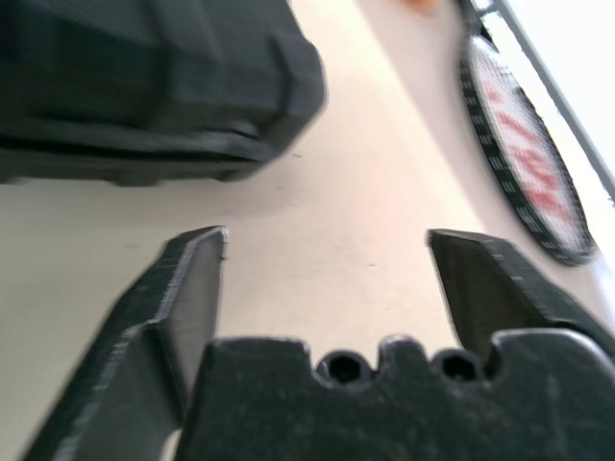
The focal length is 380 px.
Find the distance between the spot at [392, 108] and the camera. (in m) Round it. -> 0.30 metres.
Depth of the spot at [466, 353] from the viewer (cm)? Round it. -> 6 centimetres.
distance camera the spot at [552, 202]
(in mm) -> 438 millimetres.
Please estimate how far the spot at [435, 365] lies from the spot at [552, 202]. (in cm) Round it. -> 46 centimetres.
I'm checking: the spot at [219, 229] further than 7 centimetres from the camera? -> Yep.
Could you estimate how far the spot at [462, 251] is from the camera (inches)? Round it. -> 4 inches.
